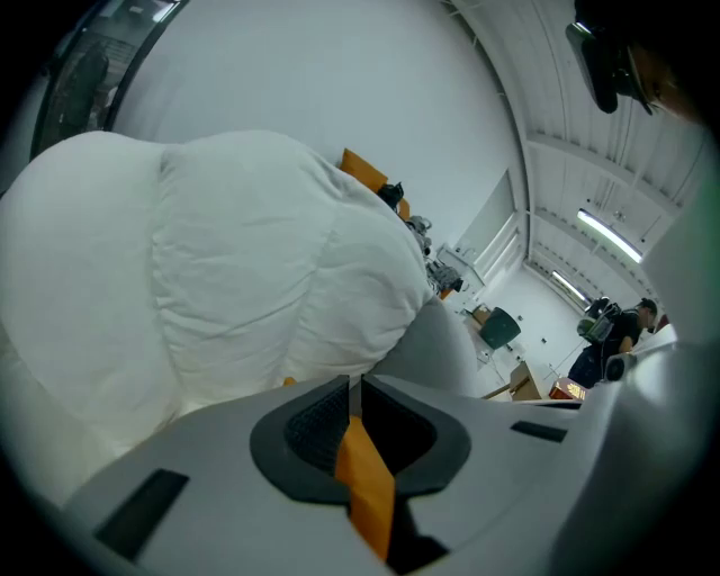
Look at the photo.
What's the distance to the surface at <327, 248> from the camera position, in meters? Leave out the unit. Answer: 0.22
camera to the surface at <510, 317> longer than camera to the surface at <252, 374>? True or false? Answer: true
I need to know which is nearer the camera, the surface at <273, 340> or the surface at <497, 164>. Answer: surface at <273, 340>
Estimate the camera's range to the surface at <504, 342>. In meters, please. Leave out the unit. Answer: 2.61
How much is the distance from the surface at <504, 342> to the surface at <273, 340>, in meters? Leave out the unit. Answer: 3.92
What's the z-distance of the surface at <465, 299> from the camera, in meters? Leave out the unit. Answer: 2.34
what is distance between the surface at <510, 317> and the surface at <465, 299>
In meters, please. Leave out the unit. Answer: 1.12
